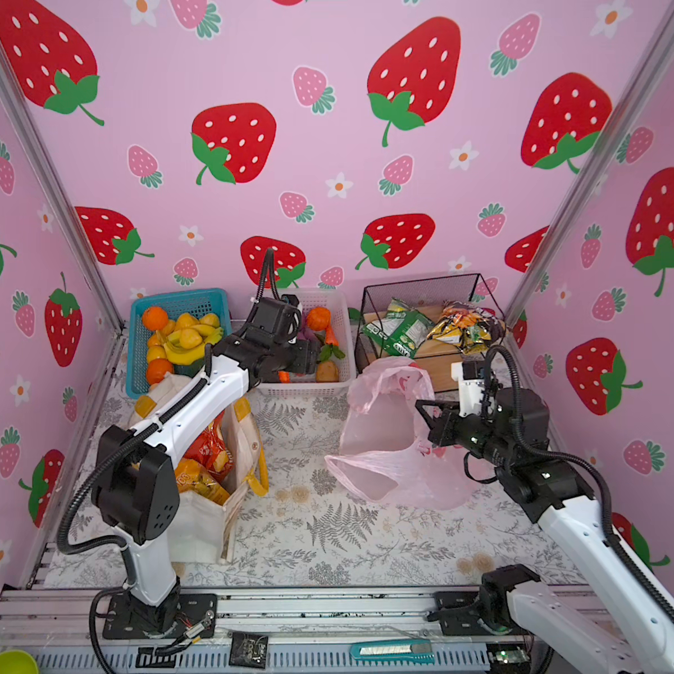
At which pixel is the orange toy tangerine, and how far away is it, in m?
(155, 318), 1.149 m
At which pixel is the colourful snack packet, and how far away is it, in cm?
(472, 328), 92.4 cm
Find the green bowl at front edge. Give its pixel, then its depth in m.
(10, 658), 0.673 m
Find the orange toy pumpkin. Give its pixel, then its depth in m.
(319, 318), 1.170 m
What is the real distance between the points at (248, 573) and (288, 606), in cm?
9.7
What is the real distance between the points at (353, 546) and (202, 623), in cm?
31.6
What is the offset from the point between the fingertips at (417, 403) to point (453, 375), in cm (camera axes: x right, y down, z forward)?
3.7, -5.5, -7.8
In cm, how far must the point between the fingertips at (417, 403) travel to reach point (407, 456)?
10.5
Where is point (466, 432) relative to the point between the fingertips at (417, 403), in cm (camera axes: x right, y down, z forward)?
4.5, 3.5, -11.1
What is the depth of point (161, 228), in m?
1.05
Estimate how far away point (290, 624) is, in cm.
74.8
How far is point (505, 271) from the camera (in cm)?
113.7
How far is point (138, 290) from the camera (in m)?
1.19
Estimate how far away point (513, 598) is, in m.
0.63
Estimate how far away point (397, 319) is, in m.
0.97
